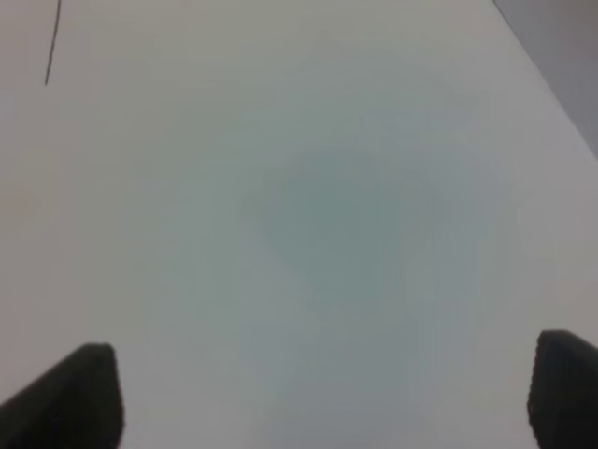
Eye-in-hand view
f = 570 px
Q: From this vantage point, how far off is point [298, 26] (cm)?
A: Close to 65cm.
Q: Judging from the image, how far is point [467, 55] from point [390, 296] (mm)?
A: I get 325mm.
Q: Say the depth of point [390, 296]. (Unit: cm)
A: About 43cm from the camera.
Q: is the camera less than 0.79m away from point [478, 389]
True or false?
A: true
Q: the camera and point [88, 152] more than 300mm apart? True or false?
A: true
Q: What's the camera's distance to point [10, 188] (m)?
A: That's 0.49m.
